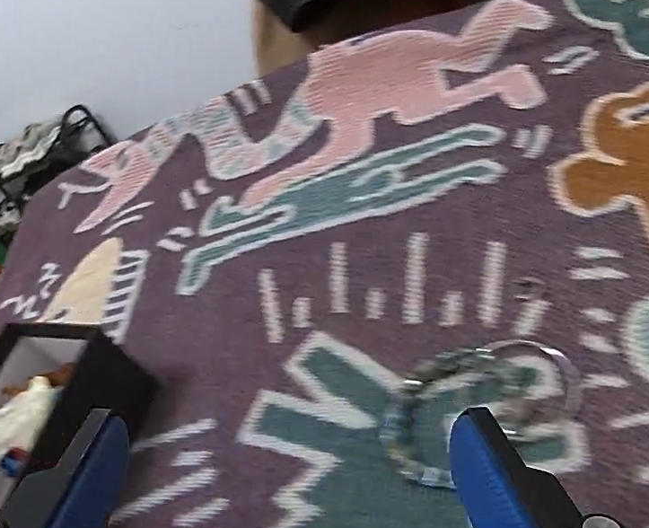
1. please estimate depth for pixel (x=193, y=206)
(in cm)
Approx. 43.4 cm.
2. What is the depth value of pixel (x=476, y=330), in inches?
Approx. 10.0 in.
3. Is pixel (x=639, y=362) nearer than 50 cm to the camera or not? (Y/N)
Y.
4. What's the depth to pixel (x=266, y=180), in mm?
Approx. 414 mm.
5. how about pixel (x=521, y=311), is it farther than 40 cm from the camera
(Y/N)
N.
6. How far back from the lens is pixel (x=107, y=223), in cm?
Approx. 48.0 cm.
